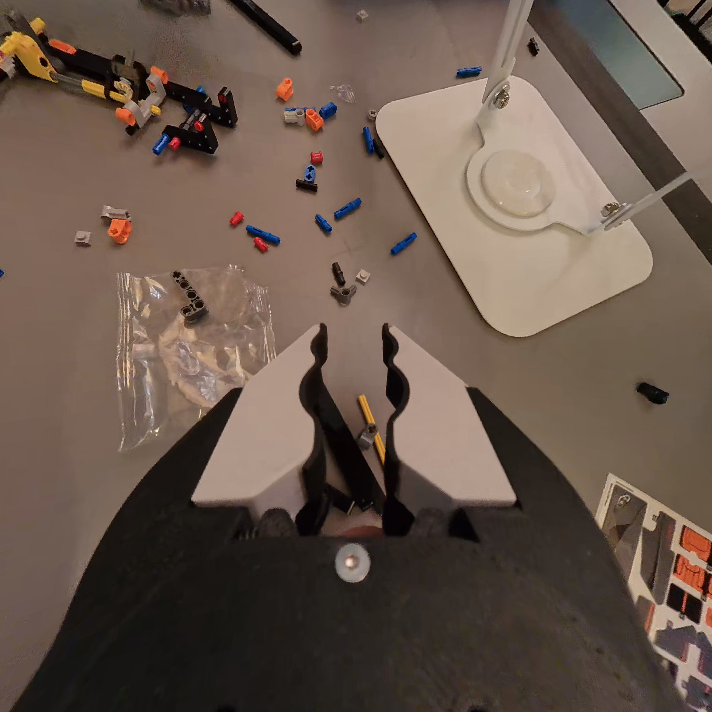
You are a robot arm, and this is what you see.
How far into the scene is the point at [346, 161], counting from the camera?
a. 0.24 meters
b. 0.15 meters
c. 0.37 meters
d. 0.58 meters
a
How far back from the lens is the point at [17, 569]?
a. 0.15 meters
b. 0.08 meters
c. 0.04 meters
a
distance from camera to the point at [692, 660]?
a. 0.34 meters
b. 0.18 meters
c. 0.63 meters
b
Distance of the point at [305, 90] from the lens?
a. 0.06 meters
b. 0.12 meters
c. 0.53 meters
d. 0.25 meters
d
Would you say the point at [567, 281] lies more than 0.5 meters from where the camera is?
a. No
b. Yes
a
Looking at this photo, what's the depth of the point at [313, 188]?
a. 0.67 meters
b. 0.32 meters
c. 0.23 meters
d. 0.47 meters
c
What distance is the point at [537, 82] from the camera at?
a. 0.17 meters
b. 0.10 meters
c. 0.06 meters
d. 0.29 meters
d
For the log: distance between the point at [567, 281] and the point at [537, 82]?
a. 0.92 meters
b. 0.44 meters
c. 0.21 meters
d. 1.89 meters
c
